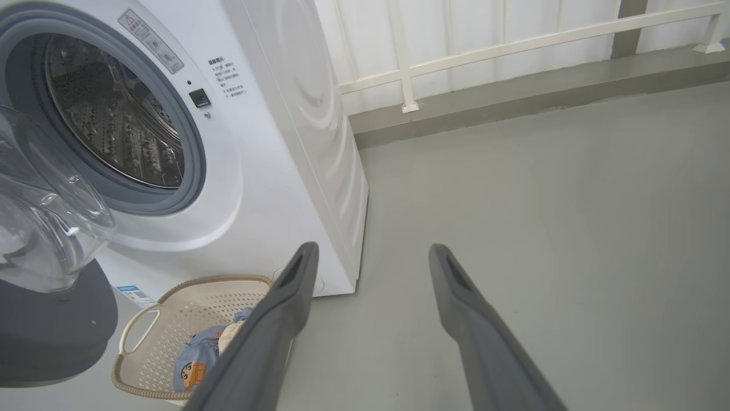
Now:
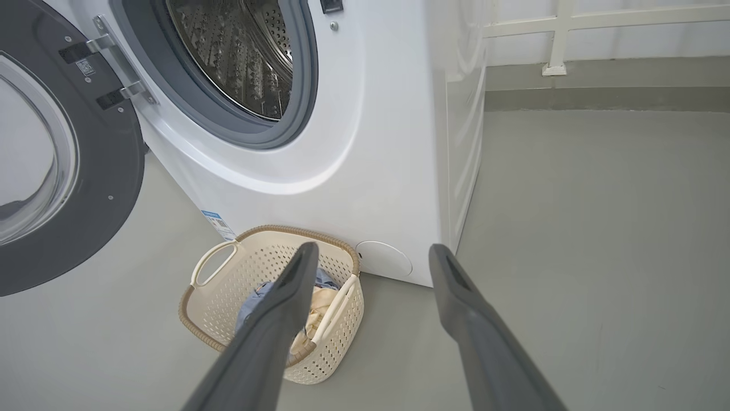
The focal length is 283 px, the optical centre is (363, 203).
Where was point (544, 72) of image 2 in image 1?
[403, 110]
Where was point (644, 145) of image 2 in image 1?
[479, 150]
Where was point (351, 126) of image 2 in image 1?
[238, 180]
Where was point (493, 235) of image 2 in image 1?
[385, 241]
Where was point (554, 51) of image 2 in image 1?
[405, 94]
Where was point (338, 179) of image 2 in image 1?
[239, 223]
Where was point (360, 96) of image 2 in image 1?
[238, 158]
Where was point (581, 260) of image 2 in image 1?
[446, 242]
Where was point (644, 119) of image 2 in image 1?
[478, 131]
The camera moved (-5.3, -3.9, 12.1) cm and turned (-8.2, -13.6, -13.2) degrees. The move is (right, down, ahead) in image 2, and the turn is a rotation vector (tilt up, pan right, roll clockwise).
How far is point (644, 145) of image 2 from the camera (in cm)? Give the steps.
Match in image 1: (479, 150)
Lens distortion: too large to triangulate
Depth ≈ 66.2 cm
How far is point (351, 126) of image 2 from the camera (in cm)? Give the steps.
Match in image 1: (238, 180)
Lens distortion: small
Corrected for the turn = (238, 180) rotated by (8.2, 13.6, 13.2) degrees = (322, 122)
Shift in x = 322 − 351 = -29 px
Pixels from centre = 322 − 363 = -41 px
Depth = (focal length × move right − pixels from centre × move ahead) / shift = (283 × (-5.3) − (-41) × 12.1) / (-29) = (-1499.9 − (-496.1)) / (-29) = -1003.8 / (-29) = 34.6 cm
